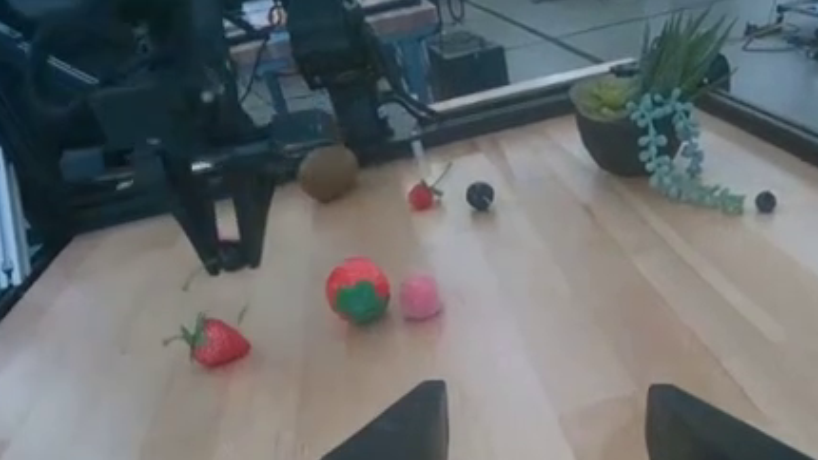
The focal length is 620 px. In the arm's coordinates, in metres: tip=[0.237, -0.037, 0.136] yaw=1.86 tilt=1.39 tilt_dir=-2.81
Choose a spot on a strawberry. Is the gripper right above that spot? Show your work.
Strawberry: at (219, 346)
Spot straight below the gripper: below the picture
Gap right in the picture ~ -0.215 m
Gap up in the picture ~ 0.249 m
Picture right, in the arm's axes = (cos(yaw), sin(yaw)) = (cos(1.86), sin(1.86)) = (-0.285, 0.958)
Picture up, in the arm's axes = (-sin(yaw), cos(yaw)) = (-0.958, -0.285)
Move = gap right * picture right + gap up * picture up = -0.215 * (-0.285, 0.958) + 0.249 * (-0.958, -0.285) = (-0.177, -0.277) m
New position = tip + move = (0.237, -0.037) + (-0.177, -0.277) = (0.060, -0.314) m
Length of the move = sqrt((-0.177)**2 + (-0.277)**2) = 0.329 m
Lined up (within 0.02 m)? 0.329 >= 0.02, so no
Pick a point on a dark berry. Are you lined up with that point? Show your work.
Dark berry: at (482, 194)
Spot straight below the gripper: below the picture
Gap right in the picture ~ -0.043 m
Gap up in the picture ~ 0.426 m
Picture right, in the arm's axes = (cos(yaw), sin(yaw)) = (cos(1.86), sin(1.86)) = (-0.285, 0.958)
Picture up, in the arm's axes = (-sin(yaw), cos(yaw)) = (-0.958, -0.285)
Move = gap right * picture right + gap up * picture up = -0.043 * (-0.285, 0.958) + 0.426 * (-0.958, -0.285) = (-0.396, -0.163) m
New position = tip + move = (0.237, -0.037) + (-0.396, -0.163) = (-0.159, -0.200) m
Length of the move = sqrt((-0.396)**2 + (-0.163)**2) = 0.428 m
Lined up (within 0.02 m)? 0.428 >= 0.02, so no
